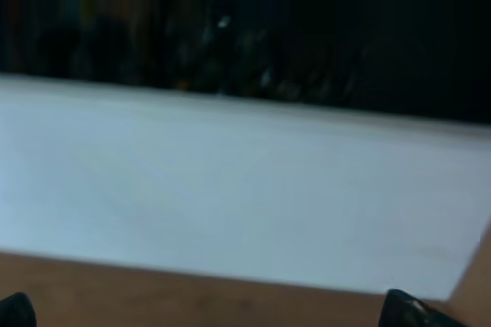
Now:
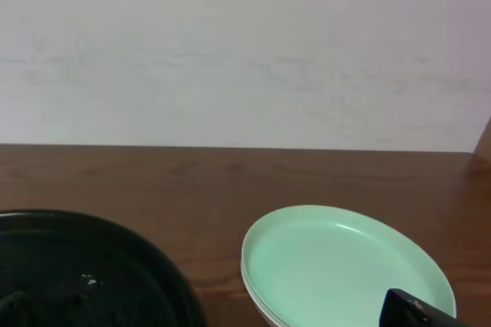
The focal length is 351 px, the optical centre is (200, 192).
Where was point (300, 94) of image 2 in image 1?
[303, 249]
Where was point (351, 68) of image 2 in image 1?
[344, 234]
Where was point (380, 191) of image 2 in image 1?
out of view
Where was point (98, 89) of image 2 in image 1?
[148, 234]
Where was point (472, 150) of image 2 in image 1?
[444, 299]
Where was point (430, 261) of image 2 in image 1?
out of view
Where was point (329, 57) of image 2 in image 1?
[327, 226]
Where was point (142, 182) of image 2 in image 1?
[175, 317]
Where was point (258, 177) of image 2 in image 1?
[263, 318]
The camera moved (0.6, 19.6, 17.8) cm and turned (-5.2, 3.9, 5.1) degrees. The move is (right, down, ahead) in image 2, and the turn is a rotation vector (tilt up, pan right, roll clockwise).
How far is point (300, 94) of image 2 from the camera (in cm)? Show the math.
In image 1: (303, 249)
Lens distortion: small
Corrected for the turn = (303, 249) rotated by (5.2, -3.9, -5.1) degrees = (280, 208)
Shift in y = 208 - 94 = 114 px
Pixels from centre = 208 - 192 = 16 px
Depth = (focal length * move down - pixels from centre * move ahead) / shift = (351 * 19.6 - 16 * 17.8) / 114 = (6879.6 - 284.8) / 114 = 6594.8 / 114 = 57.8 cm
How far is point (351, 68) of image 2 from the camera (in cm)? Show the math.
In image 1: (344, 234)
Lens distortion: small
Corrected for the turn = (344, 234) rotated by (5.2, -3.9, -5.1) degrees = (318, 190)
Shift in y = 190 - 68 = 122 px
Pixels from centre = 190 - 192 = -2 px
Depth = (focal length * move down - pixels from centre * move ahead) / shift = (351 * 19.6 - (-2) * 17.8) / 122 = (6879.6 - (-35.6)) / 122 = 6915.2 / 122 = 56.7 cm
